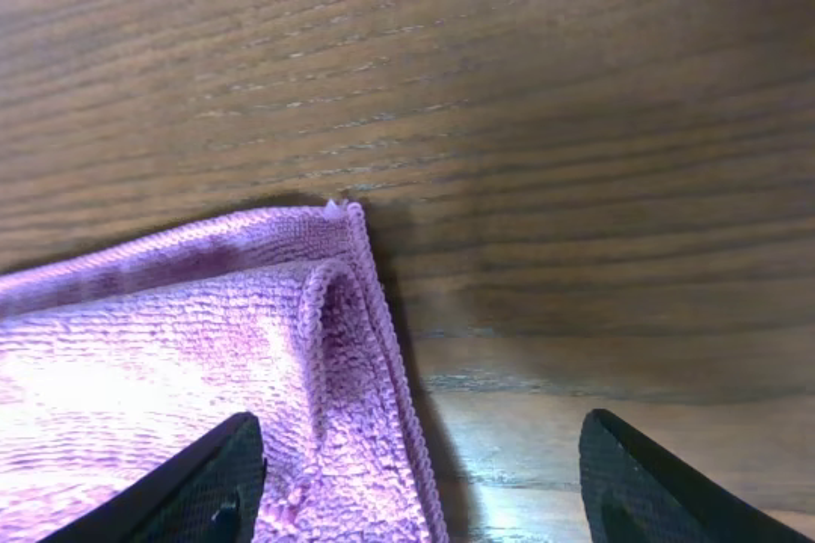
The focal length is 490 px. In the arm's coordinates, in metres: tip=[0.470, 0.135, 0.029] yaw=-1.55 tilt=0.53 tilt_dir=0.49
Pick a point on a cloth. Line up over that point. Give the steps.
Cloth: at (213, 322)
Spot straight below the gripper: (451, 405)
Gap right in the picture ≈ -0.061 m
Gap up in the picture ≈ 0.022 m
Picture right, in the arm's axes = (cos(yaw), sin(yaw)) = (cos(-1.55), sin(-1.55)) = (0.021, -1.000)
Picture up, in the arm's axes = (-sin(yaw), cos(yaw)) = (1.000, 0.021)
Move = gap right · picture right + gap up · picture up = -0.061 · (0.021, -1.000) + 0.022 · (1.000, 0.021) = (0.021, 0.061) m
Goal = tip + move = (0.470, 0.135) + (0.021, 0.061) = (0.491, 0.196) m
Length of the move = √(0.021² + 0.061²) = 0.065 m
Lined up before the move (within 0.02 m)? 0.065 ≥ 0.02, so no
